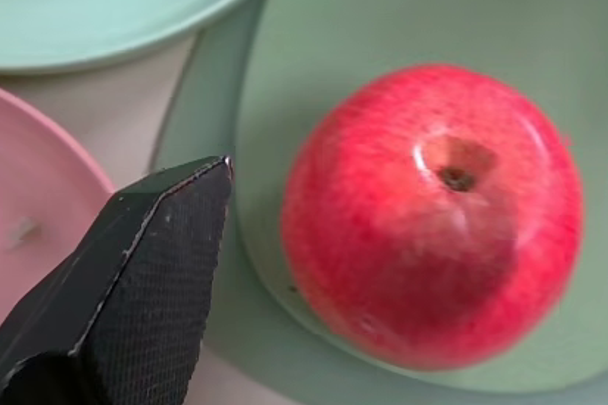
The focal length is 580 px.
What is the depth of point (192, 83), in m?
0.199
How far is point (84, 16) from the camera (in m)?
0.197
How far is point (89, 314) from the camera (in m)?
0.059
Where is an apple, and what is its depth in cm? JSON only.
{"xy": [433, 211], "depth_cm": 12.3}
